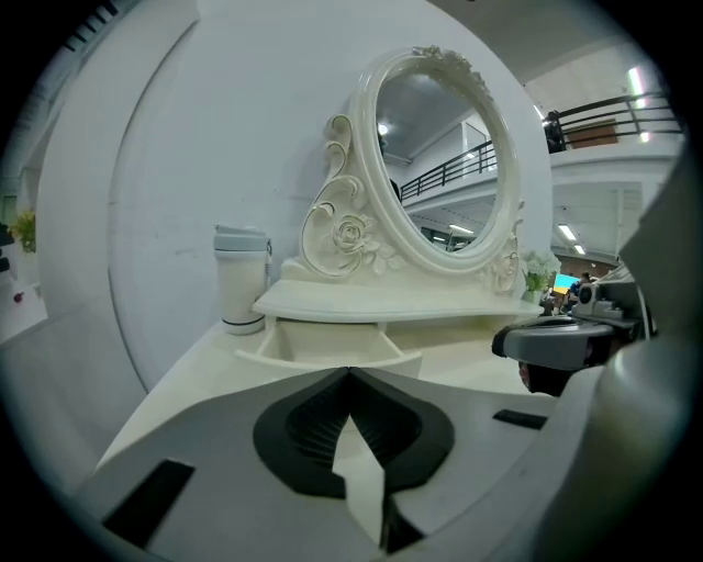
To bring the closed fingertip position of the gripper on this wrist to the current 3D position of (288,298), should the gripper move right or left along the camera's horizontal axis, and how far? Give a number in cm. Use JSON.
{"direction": "left", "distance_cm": 9.3}

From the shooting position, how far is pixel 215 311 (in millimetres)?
325

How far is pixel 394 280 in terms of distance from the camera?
0.350 meters

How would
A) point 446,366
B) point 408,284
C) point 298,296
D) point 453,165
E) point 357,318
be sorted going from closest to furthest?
point 357,318 → point 298,296 → point 446,366 → point 408,284 → point 453,165

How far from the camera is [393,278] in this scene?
0.348 m

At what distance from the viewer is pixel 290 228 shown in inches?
13.01

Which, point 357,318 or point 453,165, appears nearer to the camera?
point 357,318

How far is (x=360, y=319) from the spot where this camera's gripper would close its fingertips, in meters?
0.086

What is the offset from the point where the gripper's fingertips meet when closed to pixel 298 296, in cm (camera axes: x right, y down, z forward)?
(-8.2, -3.0, 11.6)

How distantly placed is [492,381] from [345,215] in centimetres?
39.8

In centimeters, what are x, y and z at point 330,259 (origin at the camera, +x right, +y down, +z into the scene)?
(-4.0, -4.0, 31.1)

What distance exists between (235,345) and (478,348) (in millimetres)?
481

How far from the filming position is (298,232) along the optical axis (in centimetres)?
33.5

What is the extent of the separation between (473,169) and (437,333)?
16.615 ft

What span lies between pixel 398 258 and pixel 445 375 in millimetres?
238

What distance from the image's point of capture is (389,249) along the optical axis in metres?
0.331

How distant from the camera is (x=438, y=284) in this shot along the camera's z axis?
375 millimetres

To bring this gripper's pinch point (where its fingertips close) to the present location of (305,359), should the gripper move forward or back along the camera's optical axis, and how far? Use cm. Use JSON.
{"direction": "forward", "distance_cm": 11.5}

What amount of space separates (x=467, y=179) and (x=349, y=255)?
179.41 inches

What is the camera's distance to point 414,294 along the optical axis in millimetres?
324

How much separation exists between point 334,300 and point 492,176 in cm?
437.8

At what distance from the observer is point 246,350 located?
0.221 metres

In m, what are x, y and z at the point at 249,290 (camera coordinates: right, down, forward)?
(-0.166, 0.016, 0.247)

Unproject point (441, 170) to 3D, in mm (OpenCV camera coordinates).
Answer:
(2415, -2955, 3649)

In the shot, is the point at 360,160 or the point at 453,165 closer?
the point at 360,160

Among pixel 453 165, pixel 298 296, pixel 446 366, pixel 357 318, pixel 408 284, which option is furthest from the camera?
pixel 453 165
